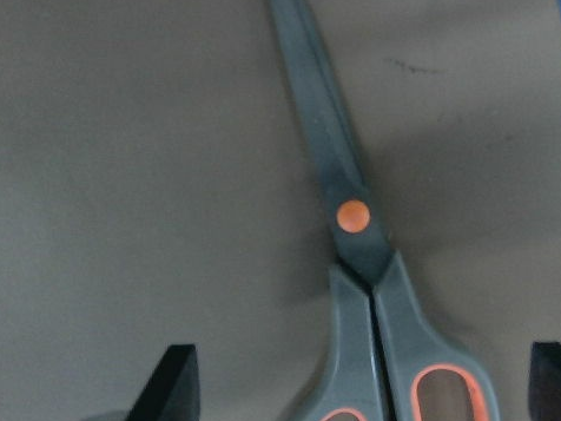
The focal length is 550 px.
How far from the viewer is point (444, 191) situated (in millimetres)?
172

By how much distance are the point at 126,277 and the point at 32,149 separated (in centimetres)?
4.9

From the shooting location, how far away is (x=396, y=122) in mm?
168

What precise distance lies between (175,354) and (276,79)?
0.086 meters

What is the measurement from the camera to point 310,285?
0.590ft

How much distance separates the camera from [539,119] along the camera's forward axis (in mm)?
167

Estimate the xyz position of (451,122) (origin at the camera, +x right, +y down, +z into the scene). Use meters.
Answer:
(0.054, -0.028, 0.168)

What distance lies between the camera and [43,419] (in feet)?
0.623

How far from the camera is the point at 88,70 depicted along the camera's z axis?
0.168 m

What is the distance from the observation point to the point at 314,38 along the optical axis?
0.164 m

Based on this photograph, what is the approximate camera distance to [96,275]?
0.181 m

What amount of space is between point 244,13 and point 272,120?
1.29 inches

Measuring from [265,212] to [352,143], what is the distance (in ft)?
0.117

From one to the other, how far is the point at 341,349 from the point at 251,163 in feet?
0.214

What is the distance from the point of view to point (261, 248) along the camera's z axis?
0.583 feet

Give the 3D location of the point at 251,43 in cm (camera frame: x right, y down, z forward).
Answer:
(-0.9, -5.1, 16.5)

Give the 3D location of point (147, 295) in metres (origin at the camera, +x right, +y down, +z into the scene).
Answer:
(-0.043, 0.028, 0.182)

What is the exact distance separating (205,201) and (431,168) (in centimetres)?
7.3
